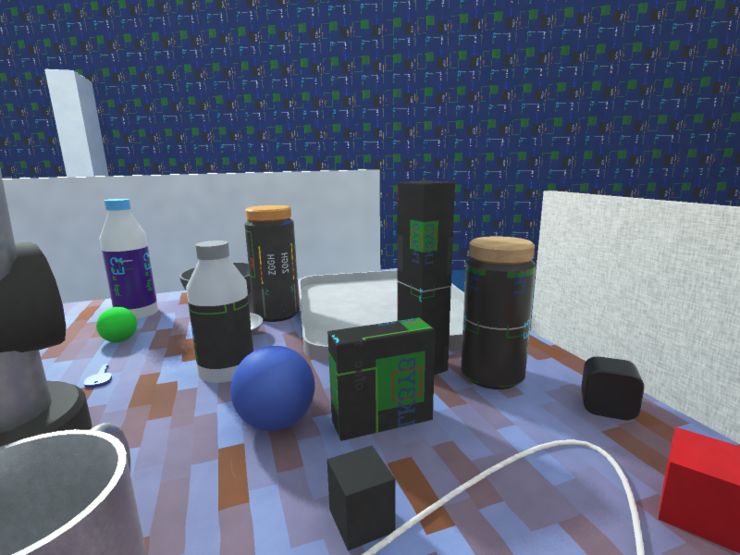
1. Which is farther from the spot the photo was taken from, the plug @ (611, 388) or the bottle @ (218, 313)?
the bottle
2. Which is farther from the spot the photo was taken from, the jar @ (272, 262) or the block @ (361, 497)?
the jar
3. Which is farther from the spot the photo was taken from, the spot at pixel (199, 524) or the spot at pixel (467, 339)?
the spot at pixel (467, 339)
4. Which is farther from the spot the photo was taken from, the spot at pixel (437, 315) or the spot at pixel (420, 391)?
the spot at pixel (437, 315)
